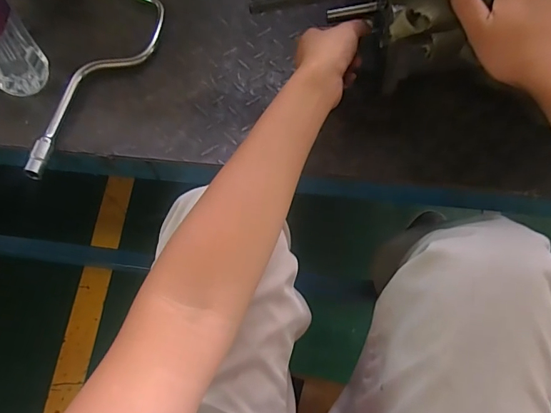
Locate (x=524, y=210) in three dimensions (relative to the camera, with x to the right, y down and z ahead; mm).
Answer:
(254, 8, 441)

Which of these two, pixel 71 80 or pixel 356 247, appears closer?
pixel 71 80

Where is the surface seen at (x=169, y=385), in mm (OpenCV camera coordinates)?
(-60, 101, 207)

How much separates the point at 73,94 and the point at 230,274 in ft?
1.12

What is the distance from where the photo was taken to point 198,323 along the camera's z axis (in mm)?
242

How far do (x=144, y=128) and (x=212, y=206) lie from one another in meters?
0.23

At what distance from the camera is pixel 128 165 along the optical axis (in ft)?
1.48

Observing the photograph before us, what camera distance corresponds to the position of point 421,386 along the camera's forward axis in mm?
346

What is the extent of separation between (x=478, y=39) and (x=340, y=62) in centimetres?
11.6

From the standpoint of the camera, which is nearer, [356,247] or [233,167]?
[233,167]

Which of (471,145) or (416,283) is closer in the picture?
(416,283)

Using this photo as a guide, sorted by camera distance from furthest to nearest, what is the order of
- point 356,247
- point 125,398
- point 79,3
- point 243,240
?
point 356,247, point 79,3, point 243,240, point 125,398

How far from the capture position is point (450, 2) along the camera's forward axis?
15.39 inches

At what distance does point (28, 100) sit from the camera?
47.5 centimetres

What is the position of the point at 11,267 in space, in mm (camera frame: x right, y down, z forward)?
(-765, 175, 1060)

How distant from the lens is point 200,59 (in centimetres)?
51.4

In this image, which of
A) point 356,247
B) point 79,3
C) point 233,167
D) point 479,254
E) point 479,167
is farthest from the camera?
point 356,247

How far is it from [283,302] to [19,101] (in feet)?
1.32

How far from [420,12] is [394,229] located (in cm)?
48.6

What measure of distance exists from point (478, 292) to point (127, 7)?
53.8 cm

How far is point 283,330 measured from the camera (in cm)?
35.2

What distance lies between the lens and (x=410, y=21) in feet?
1.29

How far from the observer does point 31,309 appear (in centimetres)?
112.9
